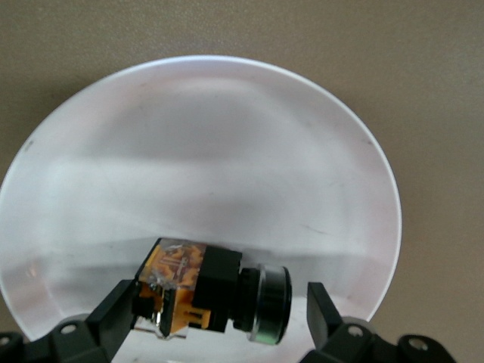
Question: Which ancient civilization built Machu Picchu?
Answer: The Inca.

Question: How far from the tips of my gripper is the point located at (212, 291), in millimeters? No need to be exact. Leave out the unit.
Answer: 45

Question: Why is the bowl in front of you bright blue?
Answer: It isn't blue; it's white.

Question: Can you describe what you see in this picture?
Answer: A black and orange electrical part with a round silver and black end sits between two black gripper fingers over a white bowl on a brownish surface.

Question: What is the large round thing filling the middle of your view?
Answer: A white bowl or dish.

